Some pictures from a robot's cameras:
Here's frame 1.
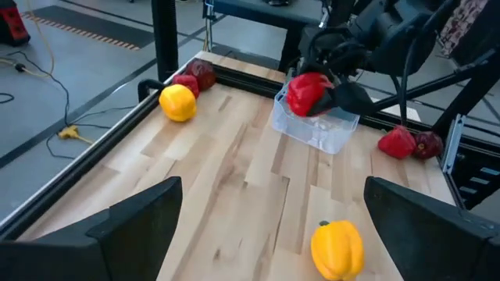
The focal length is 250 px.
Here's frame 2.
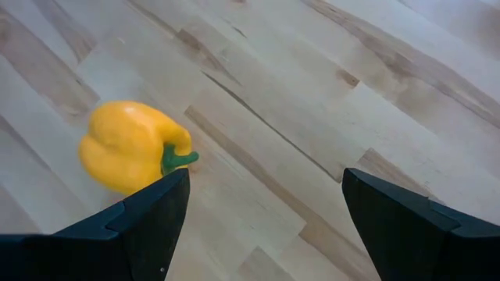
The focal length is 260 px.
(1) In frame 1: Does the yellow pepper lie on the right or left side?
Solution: right
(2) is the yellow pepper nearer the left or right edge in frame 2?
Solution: left
